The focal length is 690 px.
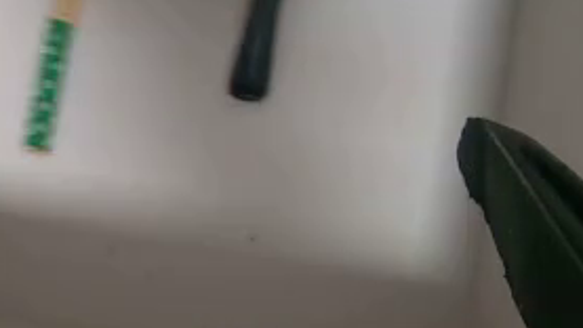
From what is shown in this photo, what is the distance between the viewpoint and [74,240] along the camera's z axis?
364mm

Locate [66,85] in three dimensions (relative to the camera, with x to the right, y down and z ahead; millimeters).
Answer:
(-124, -44, 364)

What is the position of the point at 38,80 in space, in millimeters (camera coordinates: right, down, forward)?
(-138, -46, 360)

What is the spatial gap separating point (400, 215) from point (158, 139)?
13.5 centimetres

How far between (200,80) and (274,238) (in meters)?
0.094

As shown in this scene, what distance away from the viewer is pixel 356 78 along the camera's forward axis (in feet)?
1.261

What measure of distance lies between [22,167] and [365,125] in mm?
188

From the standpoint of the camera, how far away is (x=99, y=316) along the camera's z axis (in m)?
0.365

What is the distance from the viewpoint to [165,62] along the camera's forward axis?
0.372 m

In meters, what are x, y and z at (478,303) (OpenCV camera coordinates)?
(0.094, 0.073, 0.385)

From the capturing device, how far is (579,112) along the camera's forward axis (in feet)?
1.054

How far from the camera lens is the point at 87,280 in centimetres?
36.4

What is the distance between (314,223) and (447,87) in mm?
102

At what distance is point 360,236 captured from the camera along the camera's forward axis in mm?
381

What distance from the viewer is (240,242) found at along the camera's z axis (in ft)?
1.227

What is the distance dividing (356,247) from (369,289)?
0.023m

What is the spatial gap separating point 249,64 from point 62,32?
104 millimetres

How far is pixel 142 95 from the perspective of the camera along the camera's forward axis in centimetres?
37.0
